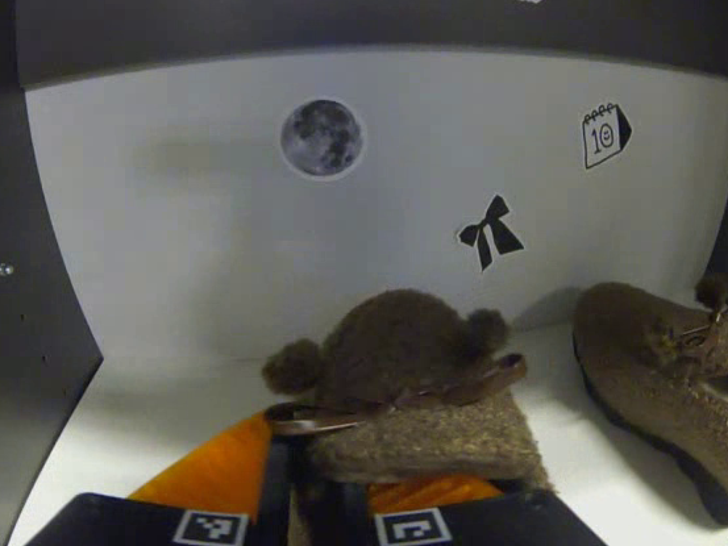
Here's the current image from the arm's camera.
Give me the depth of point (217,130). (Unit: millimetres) About 179 mm from the camera.
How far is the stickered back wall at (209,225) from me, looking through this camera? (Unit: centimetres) I'd estimate 20.6 cm.
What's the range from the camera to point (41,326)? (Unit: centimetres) It's 18.0 cm away.
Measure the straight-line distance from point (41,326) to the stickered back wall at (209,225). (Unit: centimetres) Roughly 11.8 cm.
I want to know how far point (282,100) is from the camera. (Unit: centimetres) Maybe 17.4 cm.
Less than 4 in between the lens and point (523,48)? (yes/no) no
